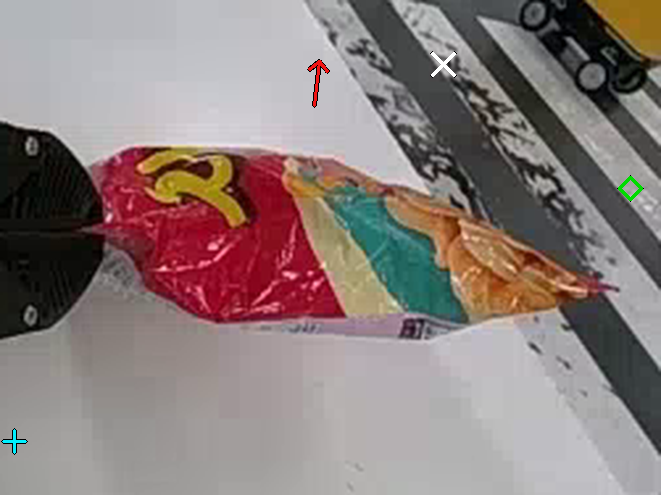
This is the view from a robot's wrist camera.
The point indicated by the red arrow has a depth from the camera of 58.2 cm.
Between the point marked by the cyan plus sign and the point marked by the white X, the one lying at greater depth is the point marked by the white X.
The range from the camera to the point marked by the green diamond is 288.5 cm.
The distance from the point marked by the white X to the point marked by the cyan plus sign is 263.9 cm.
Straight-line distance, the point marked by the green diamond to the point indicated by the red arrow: 272.6 cm.
